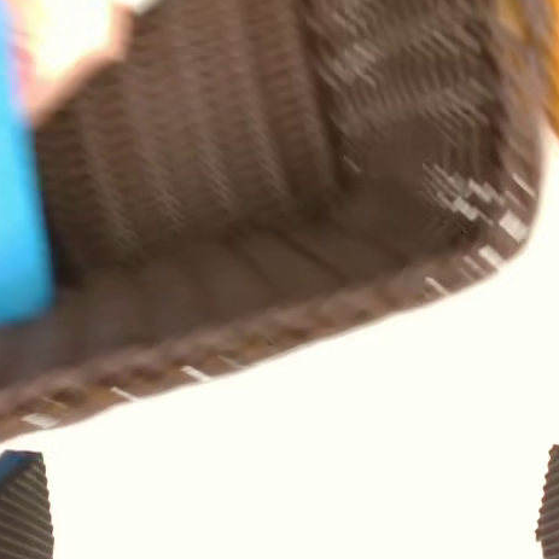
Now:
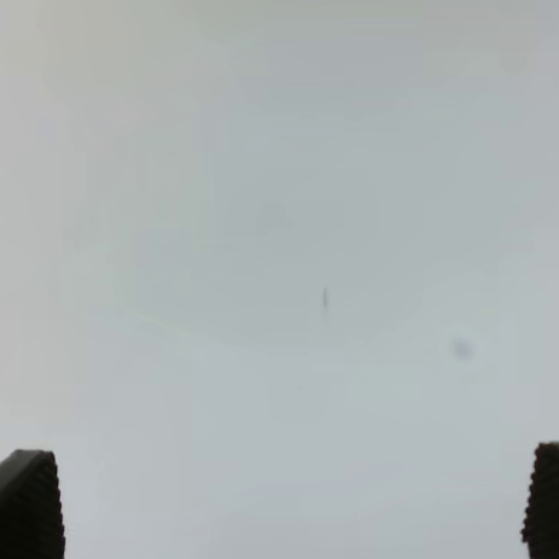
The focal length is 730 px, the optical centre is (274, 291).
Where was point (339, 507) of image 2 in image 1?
out of view
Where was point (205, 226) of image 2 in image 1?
out of view
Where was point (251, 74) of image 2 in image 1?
out of view
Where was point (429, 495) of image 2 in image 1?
out of view
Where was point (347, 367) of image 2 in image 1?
out of view
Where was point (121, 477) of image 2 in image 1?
out of view
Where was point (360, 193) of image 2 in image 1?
out of view
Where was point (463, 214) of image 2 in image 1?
out of view
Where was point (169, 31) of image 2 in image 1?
out of view
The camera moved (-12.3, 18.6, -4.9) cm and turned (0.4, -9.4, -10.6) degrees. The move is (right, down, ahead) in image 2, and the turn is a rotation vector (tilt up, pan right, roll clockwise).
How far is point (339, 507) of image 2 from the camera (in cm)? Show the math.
Same point in image 1: out of view, so can't triangulate
Depth: about 33.8 cm
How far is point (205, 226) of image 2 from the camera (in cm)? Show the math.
Same point in image 1: out of view, so can't triangulate
Depth: about 31.2 cm
